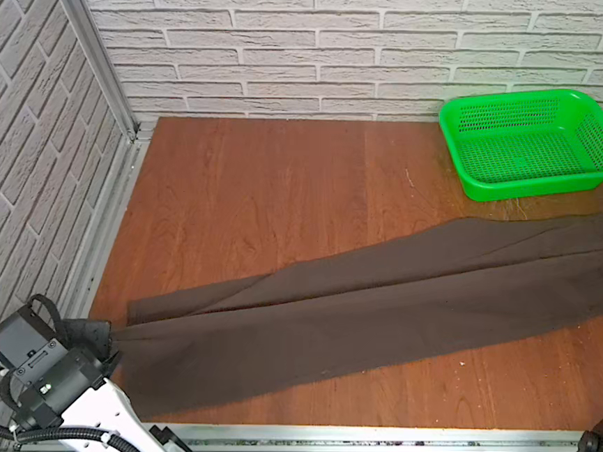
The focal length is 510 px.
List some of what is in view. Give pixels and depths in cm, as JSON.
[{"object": "green plastic basket", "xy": [500, 145], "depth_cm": 121.6}]
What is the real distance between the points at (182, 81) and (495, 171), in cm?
75.7
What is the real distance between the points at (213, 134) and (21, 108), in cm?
42.9
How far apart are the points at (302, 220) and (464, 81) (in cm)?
51.0
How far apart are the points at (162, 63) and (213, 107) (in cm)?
15.7
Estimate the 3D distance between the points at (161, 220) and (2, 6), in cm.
46.6
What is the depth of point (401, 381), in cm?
85.9
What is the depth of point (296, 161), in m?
1.173
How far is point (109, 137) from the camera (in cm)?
119.6
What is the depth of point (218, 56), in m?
1.131
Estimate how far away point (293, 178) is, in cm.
114.5
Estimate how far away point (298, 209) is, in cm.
108.7
